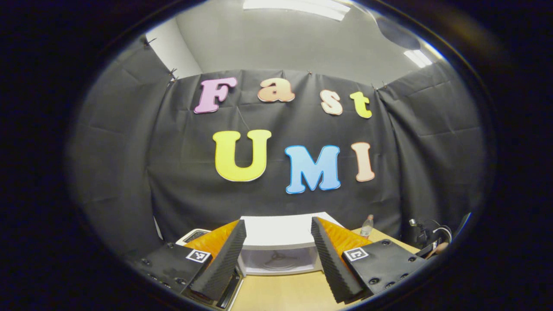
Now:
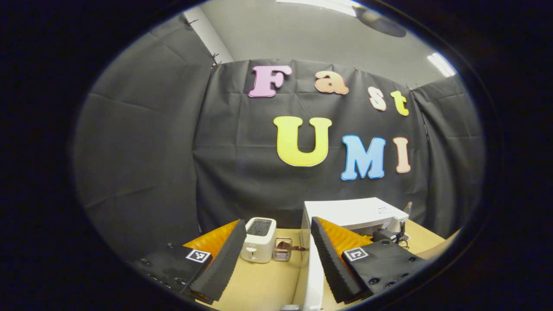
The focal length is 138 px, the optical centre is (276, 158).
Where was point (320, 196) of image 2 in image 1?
[264, 211]
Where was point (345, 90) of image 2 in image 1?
[291, 96]
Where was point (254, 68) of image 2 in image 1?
[202, 83]
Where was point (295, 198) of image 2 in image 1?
[238, 213]
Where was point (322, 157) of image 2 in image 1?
[261, 171]
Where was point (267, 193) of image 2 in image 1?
[209, 207]
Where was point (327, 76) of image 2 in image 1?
[273, 83]
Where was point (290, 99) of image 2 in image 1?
[232, 112]
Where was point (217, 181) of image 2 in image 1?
[168, 195]
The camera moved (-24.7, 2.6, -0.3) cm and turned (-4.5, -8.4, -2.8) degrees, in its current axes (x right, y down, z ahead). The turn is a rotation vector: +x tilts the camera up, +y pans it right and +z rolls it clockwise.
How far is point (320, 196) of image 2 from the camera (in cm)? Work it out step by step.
Same point in image 1: (264, 211)
Lens distortion: too large to triangulate
Estimated depth ~ 77.7 cm
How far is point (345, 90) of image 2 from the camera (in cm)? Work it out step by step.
Same point in image 1: (291, 96)
Lens distortion: too large to triangulate
Estimated depth ~ 80.6 cm
